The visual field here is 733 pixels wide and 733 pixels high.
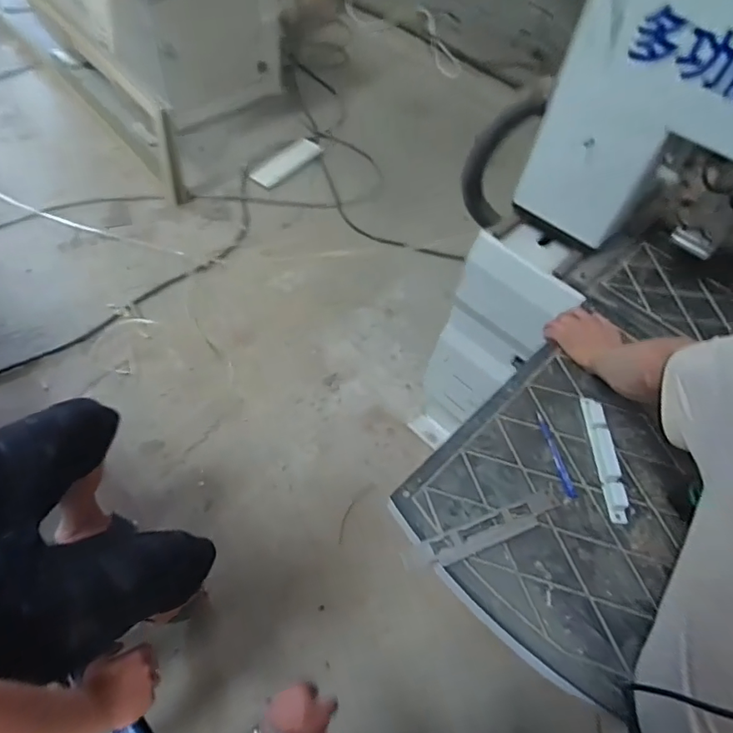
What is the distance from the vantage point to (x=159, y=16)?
2.118 meters

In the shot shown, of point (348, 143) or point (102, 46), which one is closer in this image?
point (102, 46)

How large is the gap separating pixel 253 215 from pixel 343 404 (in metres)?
1.037

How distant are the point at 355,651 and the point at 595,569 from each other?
0.912 meters

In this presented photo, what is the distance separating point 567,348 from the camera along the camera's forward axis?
0.916 metres

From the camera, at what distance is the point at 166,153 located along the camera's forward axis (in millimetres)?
2074

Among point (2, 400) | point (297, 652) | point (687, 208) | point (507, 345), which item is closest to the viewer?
point (687, 208)

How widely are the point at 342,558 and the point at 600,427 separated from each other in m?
0.925

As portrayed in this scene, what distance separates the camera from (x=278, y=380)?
1802mm

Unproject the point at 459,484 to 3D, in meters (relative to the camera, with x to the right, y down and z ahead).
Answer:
(0.142, 0.182, 0.782)

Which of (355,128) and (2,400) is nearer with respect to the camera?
(2,400)

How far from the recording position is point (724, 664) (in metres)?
0.467

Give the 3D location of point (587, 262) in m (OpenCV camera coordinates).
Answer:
(0.445, -0.209, 1.062)

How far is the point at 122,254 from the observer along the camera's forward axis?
205.5 cm

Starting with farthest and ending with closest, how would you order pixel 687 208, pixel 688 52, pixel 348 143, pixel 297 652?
pixel 348 143 > pixel 297 652 > pixel 687 208 > pixel 688 52

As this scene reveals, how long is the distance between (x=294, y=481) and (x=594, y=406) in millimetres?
975

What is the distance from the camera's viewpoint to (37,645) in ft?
2.265

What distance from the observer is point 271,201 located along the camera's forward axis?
2358mm

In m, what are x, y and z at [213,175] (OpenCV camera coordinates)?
(-0.740, -0.916, 2.429)

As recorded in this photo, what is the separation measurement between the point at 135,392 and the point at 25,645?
3.880 feet

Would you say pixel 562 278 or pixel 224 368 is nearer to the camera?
pixel 562 278

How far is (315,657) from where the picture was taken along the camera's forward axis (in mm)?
1368

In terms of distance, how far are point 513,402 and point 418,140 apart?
201.1cm
